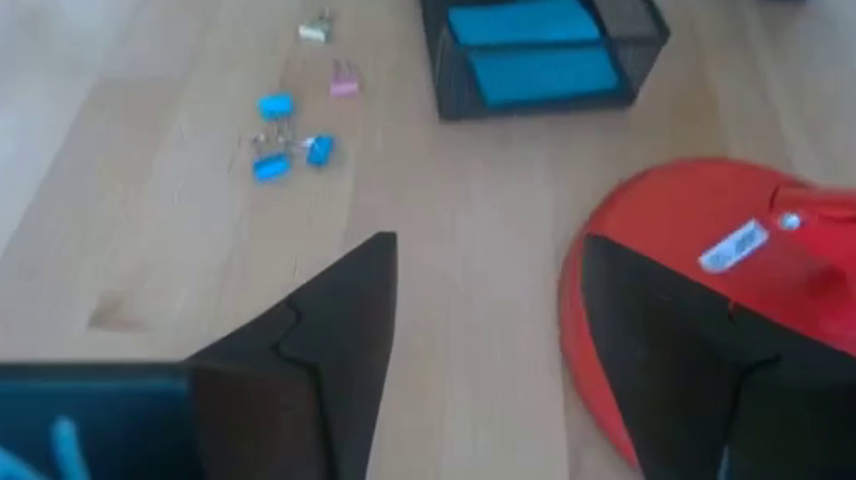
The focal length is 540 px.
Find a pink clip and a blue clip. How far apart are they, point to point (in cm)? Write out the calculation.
Pink clip: pixel (344, 76), depth ≈ 28.6 cm
Blue clip: pixel (270, 166), depth ≈ 25.0 cm
Gap across the image ≈ 5.7 cm
Depth gap = 28.6 - 25.0 = 3.6 cm
Straight-line distance = sqrt(gap across the image^2 + depth gap^2) = sqrt(5.7^2 + 3.6^2) = 6.7 cm
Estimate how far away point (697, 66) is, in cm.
31.0
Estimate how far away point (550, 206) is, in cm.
25.3
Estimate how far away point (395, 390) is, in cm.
20.4
